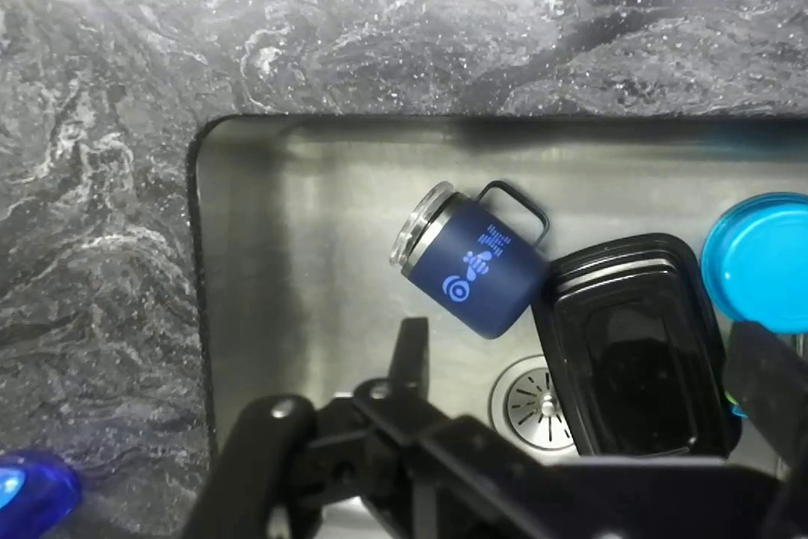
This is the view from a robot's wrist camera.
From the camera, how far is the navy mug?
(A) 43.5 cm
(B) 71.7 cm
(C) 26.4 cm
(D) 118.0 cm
A
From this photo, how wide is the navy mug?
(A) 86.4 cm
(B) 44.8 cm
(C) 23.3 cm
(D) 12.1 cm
D
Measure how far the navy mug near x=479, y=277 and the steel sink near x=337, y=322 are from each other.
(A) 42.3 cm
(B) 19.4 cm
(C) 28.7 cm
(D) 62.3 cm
B
